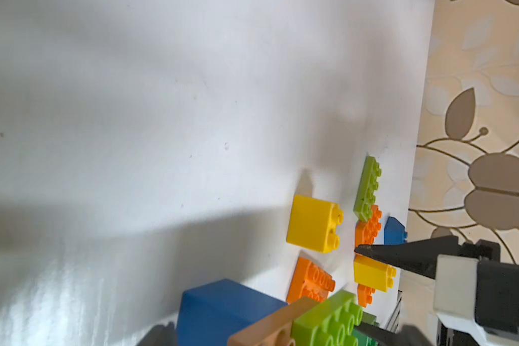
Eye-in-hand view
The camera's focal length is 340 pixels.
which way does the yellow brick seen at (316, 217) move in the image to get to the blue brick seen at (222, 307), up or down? down
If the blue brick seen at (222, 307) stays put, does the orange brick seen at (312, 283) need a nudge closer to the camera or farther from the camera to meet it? closer
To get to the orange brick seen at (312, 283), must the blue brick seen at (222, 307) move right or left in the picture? right
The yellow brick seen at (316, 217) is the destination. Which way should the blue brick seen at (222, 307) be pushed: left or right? right
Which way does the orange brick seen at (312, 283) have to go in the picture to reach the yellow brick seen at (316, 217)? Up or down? up
